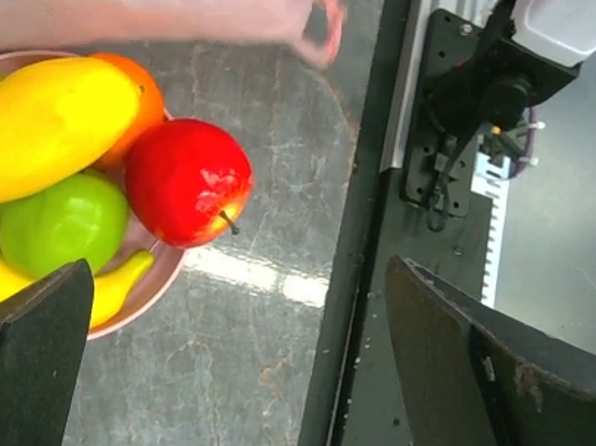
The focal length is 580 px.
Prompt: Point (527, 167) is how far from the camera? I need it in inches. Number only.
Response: 23.2

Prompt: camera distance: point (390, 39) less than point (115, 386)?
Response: no

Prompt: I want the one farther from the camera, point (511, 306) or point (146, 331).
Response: point (511, 306)

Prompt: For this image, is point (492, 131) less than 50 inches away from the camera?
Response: yes

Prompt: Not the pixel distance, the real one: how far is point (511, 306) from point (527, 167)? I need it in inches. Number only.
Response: 5.5

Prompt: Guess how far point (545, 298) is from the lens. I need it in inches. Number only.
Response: 22.6

